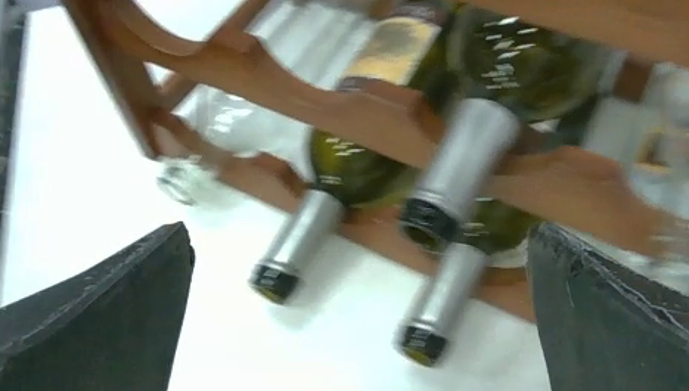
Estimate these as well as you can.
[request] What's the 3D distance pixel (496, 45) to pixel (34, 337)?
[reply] About 9.9 inches.
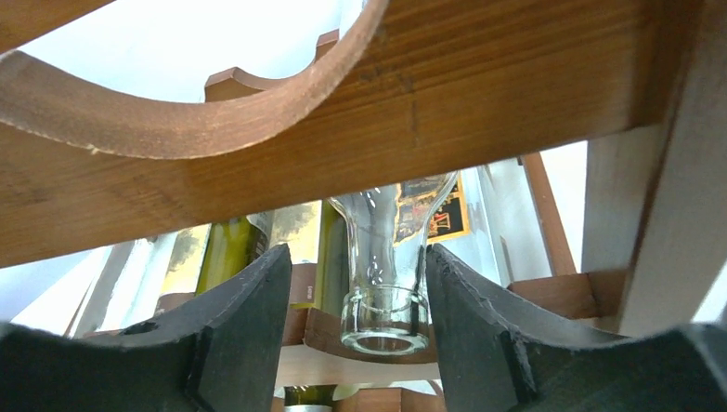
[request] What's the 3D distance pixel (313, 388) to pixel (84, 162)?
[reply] About 8.2 inches.
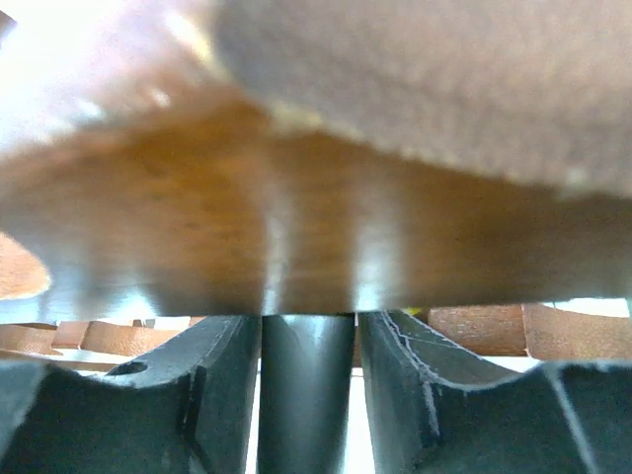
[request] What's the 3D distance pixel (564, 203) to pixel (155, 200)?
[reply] About 1.7 inches.
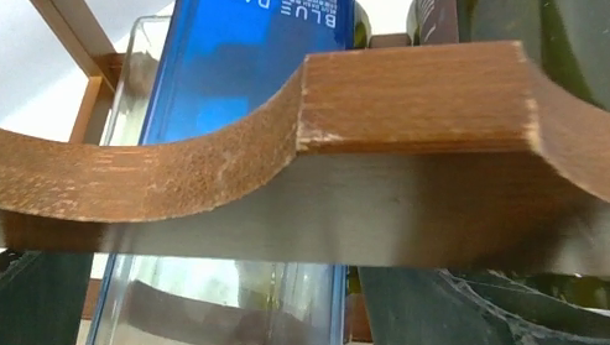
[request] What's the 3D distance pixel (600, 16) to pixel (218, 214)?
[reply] About 5.1 inches.
